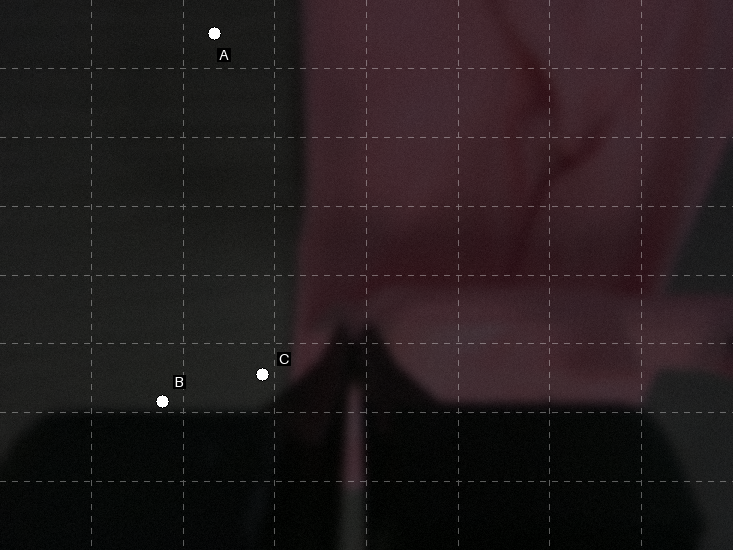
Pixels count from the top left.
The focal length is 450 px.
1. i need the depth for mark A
15.4 centimetres
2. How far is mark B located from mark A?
16.0 centimetres
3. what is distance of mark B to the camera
21.1 centimetres
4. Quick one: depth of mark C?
21.9 centimetres
